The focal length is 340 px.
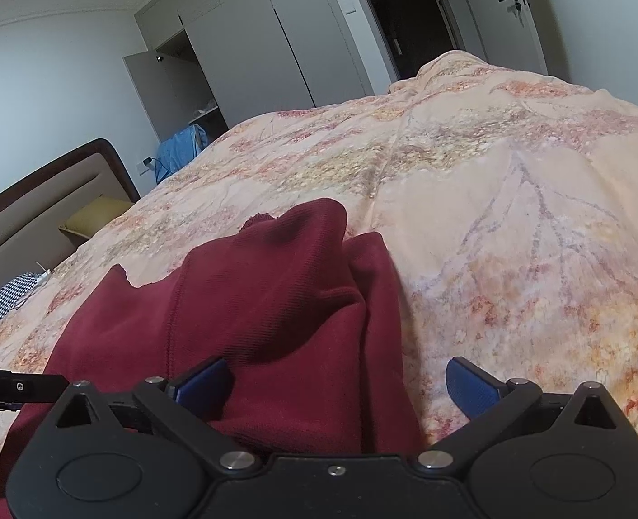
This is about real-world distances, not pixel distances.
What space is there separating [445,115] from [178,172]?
1.325 meters

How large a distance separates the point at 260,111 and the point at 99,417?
9.835 ft

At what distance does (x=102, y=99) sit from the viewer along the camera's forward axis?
2.086m

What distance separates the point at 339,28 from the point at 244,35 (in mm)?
797

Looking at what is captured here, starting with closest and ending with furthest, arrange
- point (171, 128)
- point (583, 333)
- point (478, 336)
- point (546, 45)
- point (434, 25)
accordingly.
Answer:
point (583, 333) < point (478, 336) < point (546, 45) < point (171, 128) < point (434, 25)

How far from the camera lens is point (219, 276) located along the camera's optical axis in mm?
174

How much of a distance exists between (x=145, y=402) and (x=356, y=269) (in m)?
0.114

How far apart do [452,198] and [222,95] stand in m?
3.006

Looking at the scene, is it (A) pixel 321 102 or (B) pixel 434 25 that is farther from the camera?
(B) pixel 434 25

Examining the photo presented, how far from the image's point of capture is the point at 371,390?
0.111 metres

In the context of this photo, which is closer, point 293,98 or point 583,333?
point 583,333

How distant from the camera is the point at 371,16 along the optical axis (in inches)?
83.64

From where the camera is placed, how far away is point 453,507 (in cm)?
4.0

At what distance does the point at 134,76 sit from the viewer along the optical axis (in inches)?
94.34

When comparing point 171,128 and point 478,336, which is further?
point 171,128

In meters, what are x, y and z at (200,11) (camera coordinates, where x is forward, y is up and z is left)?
(2.270, 2.210, 1.076)

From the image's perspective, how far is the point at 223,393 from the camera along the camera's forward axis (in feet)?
0.378

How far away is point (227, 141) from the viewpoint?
4.776 feet

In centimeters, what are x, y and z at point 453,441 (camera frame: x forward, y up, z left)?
(5.9, -3.8, -2.8)

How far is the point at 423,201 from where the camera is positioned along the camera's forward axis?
256 mm

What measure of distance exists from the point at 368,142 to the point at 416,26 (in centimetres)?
387.6

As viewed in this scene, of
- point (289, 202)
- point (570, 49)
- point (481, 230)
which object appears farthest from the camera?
point (570, 49)

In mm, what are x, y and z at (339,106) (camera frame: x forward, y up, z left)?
(1310, 641, -77)
